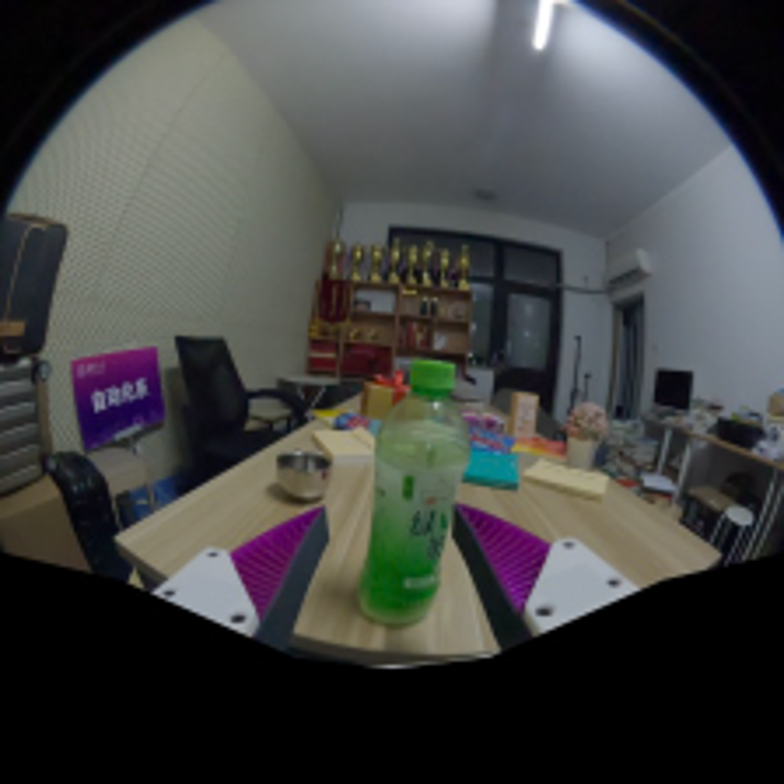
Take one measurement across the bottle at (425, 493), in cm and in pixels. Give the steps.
Real span ≈ 4.9 cm
Opposite edges: (377, 489), (454, 497)
Span in the image = √((454 − 377)² + (497 − 489)²) = 77 px
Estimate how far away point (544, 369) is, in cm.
349.1
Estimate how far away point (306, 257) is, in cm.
281.6
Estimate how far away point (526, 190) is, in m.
2.58
